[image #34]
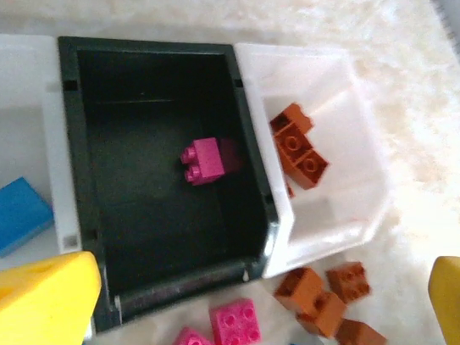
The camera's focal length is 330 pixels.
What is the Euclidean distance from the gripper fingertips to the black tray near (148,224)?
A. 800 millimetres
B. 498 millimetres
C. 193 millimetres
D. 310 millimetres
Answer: C
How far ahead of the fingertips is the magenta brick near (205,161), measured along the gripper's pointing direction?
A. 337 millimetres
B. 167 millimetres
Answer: B
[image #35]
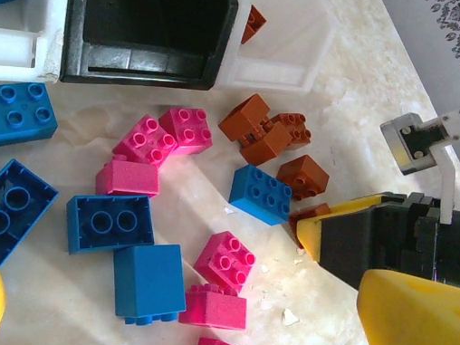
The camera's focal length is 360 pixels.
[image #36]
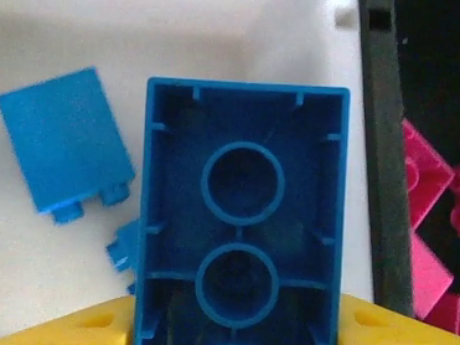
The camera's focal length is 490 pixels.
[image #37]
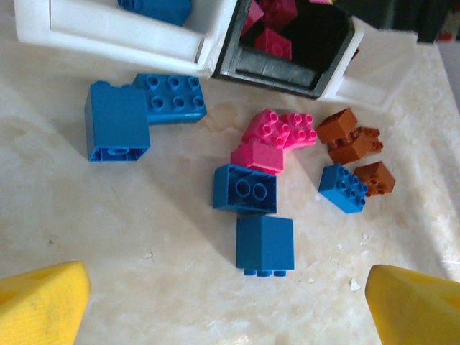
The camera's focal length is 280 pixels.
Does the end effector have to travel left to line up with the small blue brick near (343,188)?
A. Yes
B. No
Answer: B
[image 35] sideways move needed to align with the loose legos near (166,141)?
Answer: 10 millimetres to the left
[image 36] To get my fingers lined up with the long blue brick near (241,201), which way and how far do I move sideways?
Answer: 2 millimetres to the right
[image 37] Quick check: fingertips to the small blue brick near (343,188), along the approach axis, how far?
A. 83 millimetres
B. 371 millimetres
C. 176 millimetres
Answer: C
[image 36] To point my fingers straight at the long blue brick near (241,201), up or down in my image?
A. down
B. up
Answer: B
